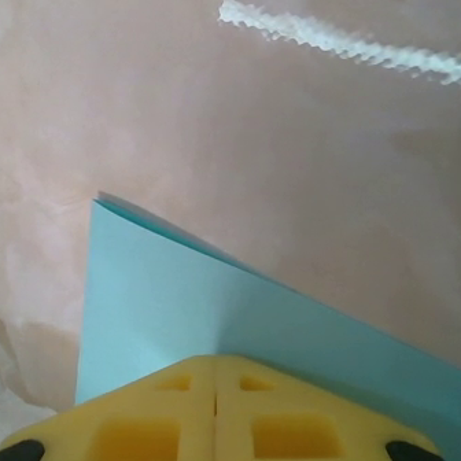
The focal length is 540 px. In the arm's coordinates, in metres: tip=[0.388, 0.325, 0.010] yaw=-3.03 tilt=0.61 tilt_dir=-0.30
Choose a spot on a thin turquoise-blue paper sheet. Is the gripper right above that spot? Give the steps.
Thin turquoise-blue paper sheet: at (168, 299)
Going straight down, the gripper lands at: (221, 380)
Offset right in the picture ~ -0.011 m
Offset up in the picture ~ 0.012 m
Picture right, in the arm's axes = (cos(yaw), sin(yaw)) = (cos(-3.03), sin(-3.03)) = (-0.994, -0.111)
Picture up, in the arm's axes = (-sin(yaw), cos(yaw)) = (0.111, -0.994)
Move = offset right * picture right + offset up * picture up = -0.011 * (-0.994, -0.111) + 0.012 * (0.111, -0.994) = (0.012, -0.011) m
New position = tip + move = (0.388, 0.325) + (0.012, -0.011) = (0.400, 0.314) m
Distance to move = sqrt(0.012**2 + (-0.011)**2) = 0.016 m
Lined up (within 0.02 m)? 0.016 < 0.02, so yes
